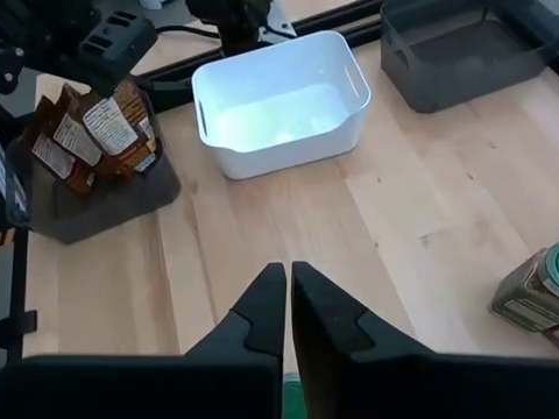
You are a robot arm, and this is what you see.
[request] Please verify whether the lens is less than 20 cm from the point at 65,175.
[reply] no
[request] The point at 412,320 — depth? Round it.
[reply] 38 cm
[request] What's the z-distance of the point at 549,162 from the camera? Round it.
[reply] 44 cm
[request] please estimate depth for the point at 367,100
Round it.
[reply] 42 cm
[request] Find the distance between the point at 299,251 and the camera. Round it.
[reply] 43 cm
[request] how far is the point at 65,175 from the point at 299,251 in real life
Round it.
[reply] 30 cm
